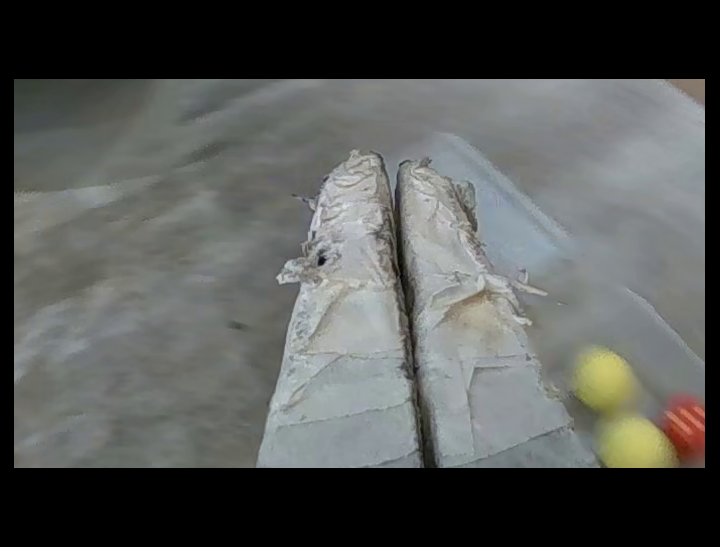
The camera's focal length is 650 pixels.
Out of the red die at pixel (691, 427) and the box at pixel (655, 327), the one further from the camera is the box.
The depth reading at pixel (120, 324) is 848 millimetres.
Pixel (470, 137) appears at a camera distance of 1007 millimetres.
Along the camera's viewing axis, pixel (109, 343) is 833 millimetres out.
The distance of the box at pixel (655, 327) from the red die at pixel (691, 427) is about 153 millimetres.
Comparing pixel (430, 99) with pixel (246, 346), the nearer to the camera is pixel (246, 346).
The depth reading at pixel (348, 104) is 1067 millimetres.
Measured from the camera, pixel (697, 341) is 795 millimetres away.
